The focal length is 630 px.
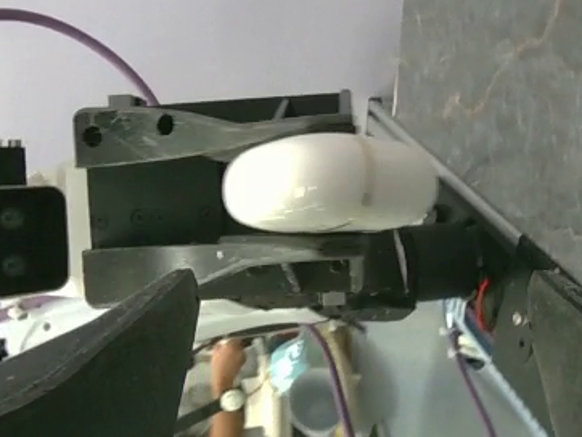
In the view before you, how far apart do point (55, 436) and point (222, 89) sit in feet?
2.182

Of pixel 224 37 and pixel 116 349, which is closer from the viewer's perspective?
pixel 116 349

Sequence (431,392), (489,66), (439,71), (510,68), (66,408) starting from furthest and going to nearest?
1. (431,392)
2. (439,71)
3. (489,66)
4. (510,68)
5. (66,408)

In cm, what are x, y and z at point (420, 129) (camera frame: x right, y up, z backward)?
(13.0, 8.9, -61.6)

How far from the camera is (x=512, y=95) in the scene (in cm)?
44.5

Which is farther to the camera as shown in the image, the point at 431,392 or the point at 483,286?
the point at 431,392

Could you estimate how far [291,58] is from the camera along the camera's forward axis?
724 mm

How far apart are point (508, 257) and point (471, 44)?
18.1cm

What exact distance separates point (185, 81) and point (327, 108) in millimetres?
517

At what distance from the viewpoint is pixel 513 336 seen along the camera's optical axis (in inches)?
17.72

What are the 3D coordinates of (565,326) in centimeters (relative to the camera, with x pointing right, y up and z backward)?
(5.3, -2.1, -11.7)

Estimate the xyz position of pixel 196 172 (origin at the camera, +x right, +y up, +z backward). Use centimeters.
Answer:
(-3.4, 1.7, -24.2)

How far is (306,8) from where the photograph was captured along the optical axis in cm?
70.1

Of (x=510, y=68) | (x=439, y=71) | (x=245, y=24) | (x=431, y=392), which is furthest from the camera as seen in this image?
(x=245, y=24)

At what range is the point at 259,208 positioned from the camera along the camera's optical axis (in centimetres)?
15.1

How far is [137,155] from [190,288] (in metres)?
0.091

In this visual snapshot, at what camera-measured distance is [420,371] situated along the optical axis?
0.659m

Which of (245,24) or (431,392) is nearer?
(431,392)

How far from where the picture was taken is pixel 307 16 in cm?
70.5

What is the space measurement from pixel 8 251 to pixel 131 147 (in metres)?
0.068

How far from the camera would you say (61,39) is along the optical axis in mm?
671

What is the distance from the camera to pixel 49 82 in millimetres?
687

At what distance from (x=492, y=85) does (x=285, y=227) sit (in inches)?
14.71
